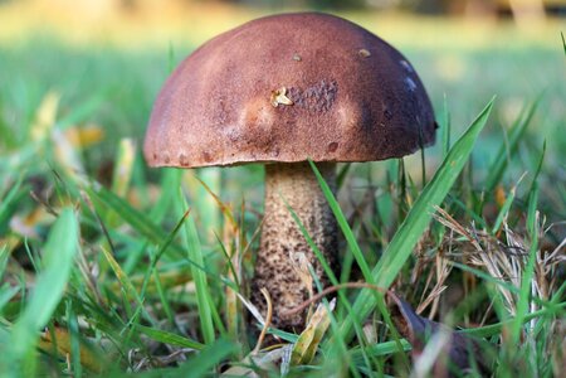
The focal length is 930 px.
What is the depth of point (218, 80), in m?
0.33
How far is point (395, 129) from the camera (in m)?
0.32
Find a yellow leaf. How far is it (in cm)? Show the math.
Pixel: (312, 335)
Endpoints: (296, 364), (333, 299)
Apparent size = √((333 − 296)² + (364 − 299)²) = 75 px
Real size ≈ 2.5 cm
Depth = focal length × real size / apparent size = 930 × 2.5 / 75 = 31.0 cm
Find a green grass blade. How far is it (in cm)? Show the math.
Pixel: (418, 218)
Endpoints: (345, 334), (491, 102)
Apparent size = √((491 − 345)² + (334 − 102)²) = 274 px
Real size ≈ 9.1 cm
Depth = focal length × real size / apparent size = 930 × 9.1 / 274 = 30.9 cm
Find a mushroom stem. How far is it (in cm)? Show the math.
Pixel: (292, 241)
Endpoints: (282, 328), (305, 163)
Apparent size = √((305 − 282)² + (328 − 163)²) = 167 px
Real size ≈ 6.6 cm
Depth = focal length × real size / apparent size = 930 × 6.6 / 167 = 36.8 cm
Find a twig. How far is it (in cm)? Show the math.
Pixel: (328, 291)
Endpoints: (279, 314), (386, 289)
Apparent size = √((386 − 279)² + (314 − 289)²) = 110 px
Real size ≈ 3.3 cm
Depth = focal length × real size / apparent size = 930 × 3.3 / 110 = 27.9 cm
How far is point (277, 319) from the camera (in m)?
0.36
